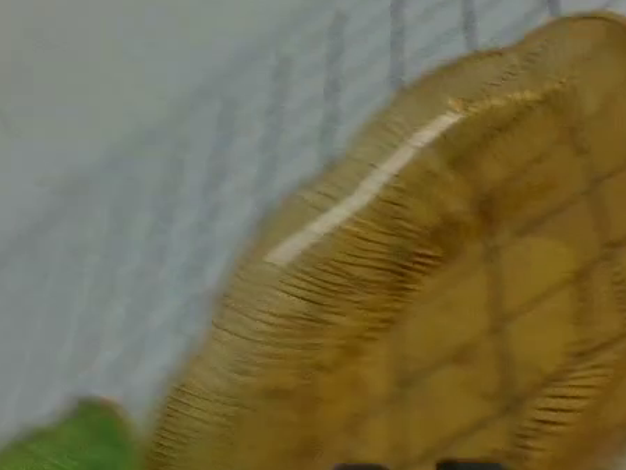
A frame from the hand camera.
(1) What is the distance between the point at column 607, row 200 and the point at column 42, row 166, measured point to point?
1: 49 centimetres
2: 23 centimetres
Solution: 1
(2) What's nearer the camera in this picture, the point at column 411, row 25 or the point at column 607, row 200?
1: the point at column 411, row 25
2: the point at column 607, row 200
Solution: 2
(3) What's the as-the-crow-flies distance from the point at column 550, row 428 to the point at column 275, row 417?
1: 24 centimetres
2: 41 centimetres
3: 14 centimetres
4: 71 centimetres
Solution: 3
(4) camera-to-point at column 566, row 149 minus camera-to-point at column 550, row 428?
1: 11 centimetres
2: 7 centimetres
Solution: 1
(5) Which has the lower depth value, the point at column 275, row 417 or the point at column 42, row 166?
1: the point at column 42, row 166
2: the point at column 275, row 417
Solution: 2
